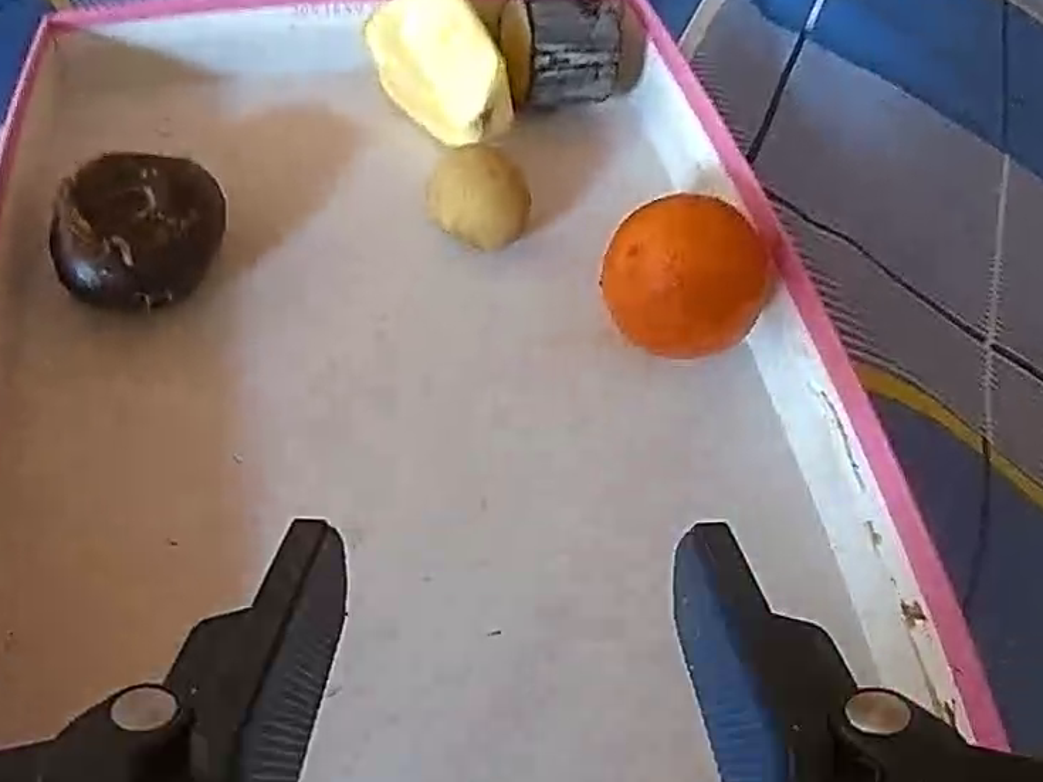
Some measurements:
The segment joining the dark round fruit @ (138,229) and the tangerine @ (690,267) has a length of 0.13 metres.
In reality, the small tan fruit @ (477,197) is 0.03 metres wide.
The true width of the tangerine @ (690,267) is 0.04 metres.
